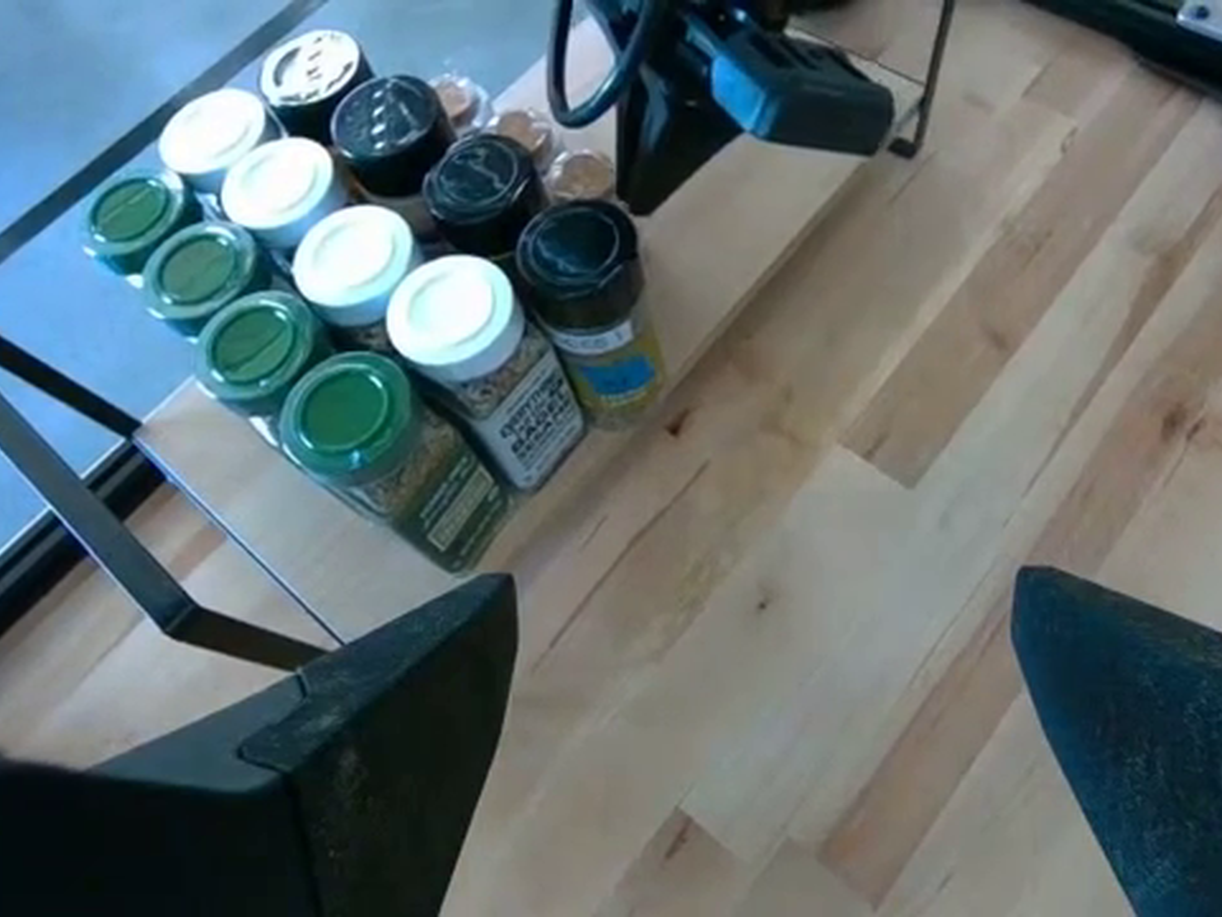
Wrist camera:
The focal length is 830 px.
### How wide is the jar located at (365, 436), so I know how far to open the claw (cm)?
About 4.0 cm.

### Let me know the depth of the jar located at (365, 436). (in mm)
About 263 mm.

